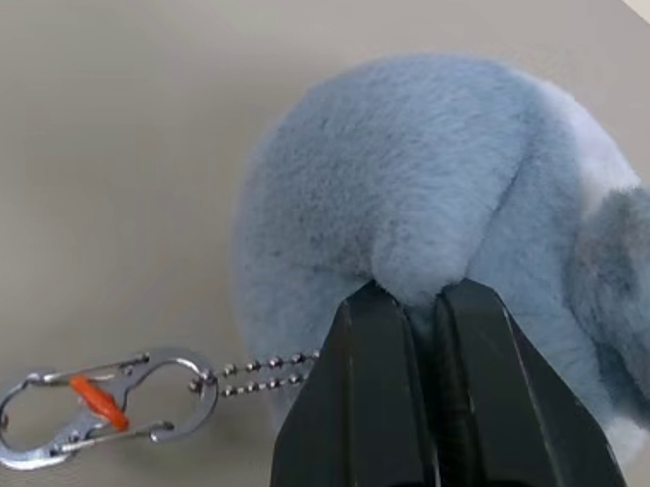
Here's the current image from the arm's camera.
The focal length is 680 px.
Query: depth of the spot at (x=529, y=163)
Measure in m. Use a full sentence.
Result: The spot at (x=529, y=163) has a depth from the camera of 0.099 m.
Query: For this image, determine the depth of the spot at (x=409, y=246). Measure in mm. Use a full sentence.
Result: From the viewpoint of this photo, the spot at (x=409, y=246) is 88 mm away.
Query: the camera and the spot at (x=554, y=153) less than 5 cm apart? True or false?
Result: false
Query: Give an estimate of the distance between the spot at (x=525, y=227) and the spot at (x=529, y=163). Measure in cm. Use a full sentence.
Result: The 3D distance between the spot at (x=525, y=227) and the spot at (x=529, y=163) comes to 1.0 cm.
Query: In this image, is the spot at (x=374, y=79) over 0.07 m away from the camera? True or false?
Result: true
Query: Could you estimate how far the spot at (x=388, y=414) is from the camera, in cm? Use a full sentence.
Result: Seen from the camera, the spot at (x=388, y=414) lies at a depth of 6.6 cm.
